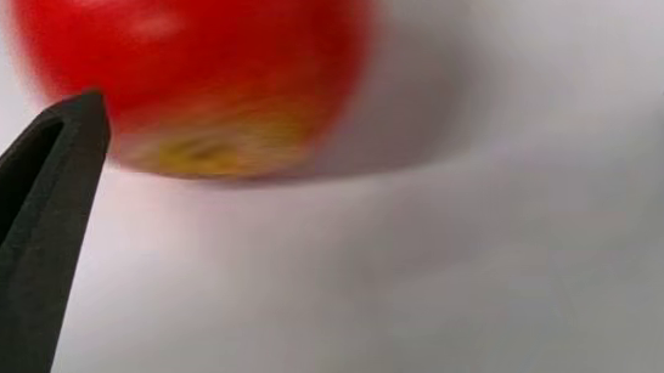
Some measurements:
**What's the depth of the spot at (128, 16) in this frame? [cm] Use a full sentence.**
From the lens, the spot at (128, 16) is about 13.7 cm away.

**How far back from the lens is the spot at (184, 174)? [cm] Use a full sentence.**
The spot at (184, 174) sits 17.6 cm from the camera.

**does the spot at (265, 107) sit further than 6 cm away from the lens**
yep

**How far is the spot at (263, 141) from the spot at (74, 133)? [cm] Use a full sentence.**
Measured in 3D, the distance from the spot at (263, 141) to the spot at (74, 133) is 5.3 cm.

